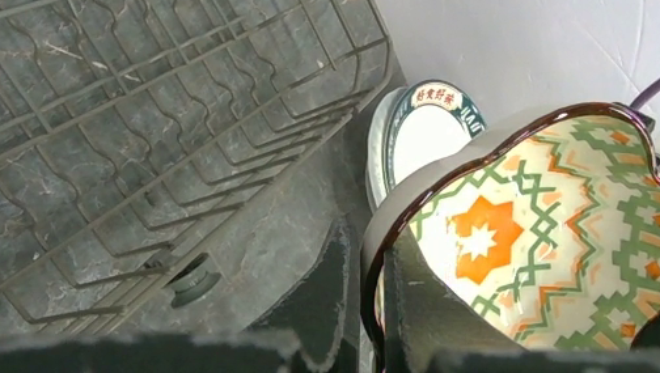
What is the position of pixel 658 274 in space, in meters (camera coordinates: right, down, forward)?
(0.092, 0.025, 0.152)

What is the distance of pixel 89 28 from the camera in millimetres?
377

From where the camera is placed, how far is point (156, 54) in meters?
0.402

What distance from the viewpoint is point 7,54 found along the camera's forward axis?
1.105ft

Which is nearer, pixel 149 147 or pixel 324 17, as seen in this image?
pixel 149 147

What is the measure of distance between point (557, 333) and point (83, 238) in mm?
286

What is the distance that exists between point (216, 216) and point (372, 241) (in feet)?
1.067

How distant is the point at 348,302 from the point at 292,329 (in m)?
0.015

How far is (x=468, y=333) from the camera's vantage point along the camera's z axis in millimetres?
76

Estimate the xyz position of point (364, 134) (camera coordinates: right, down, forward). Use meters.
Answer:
(0.038, -0.056, 0.599)

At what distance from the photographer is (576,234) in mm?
162

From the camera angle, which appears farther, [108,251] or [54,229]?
[108,251]

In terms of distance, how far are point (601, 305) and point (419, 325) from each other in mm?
107

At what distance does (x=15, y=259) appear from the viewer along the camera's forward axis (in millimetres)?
325

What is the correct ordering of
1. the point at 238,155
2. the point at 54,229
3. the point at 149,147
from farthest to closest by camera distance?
the point at 238,155, the point at 149,147, the point at 54,229

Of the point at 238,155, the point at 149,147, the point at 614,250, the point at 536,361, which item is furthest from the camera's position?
the point at 238,155

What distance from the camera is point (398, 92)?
1.927 ft

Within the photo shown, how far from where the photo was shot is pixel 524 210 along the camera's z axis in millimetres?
163

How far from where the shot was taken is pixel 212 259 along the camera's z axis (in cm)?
42.5

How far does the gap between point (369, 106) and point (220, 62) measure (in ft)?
0.667

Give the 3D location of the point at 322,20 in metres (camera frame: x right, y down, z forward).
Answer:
(-0.006, -0.171, 0.574)

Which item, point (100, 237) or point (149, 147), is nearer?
point (100, 237)

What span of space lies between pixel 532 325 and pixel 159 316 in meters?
0.281
